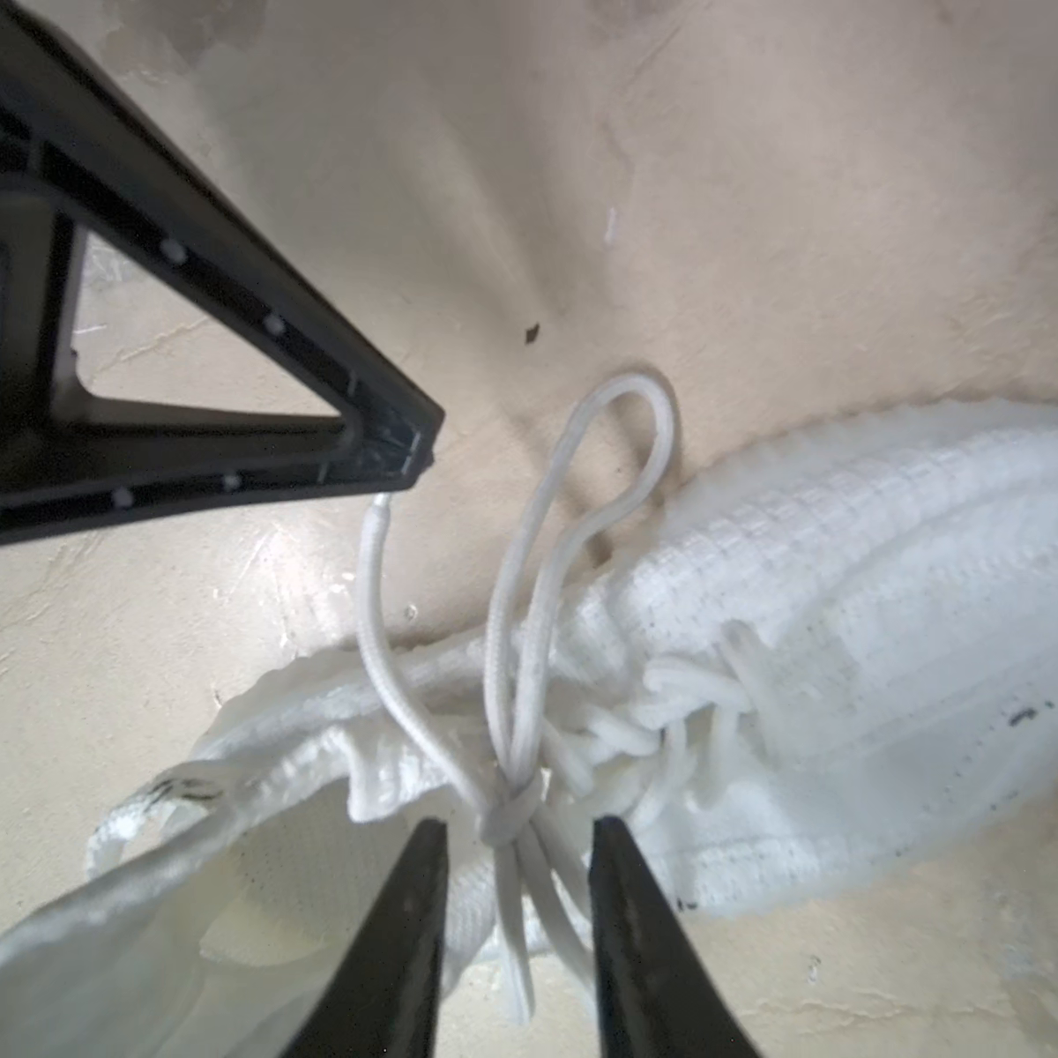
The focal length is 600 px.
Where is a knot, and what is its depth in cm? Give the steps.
Position in the image: (508, 817)
Endpoints: (480, 840), (544, 793)
Span in the image = √((544 − 480)² + (840 − 793)²) = 79 px
Physical span ≈ 1.3 cm
Depth = focal length × physical span ÷ span in the image = 600 × 1.3 ÷ 79 = 9.9 cm
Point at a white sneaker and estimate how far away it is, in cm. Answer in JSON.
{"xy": [913, 600], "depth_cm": 12.1}
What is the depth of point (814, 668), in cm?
11.9
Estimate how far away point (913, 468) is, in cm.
11.6
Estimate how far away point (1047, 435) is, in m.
0.113
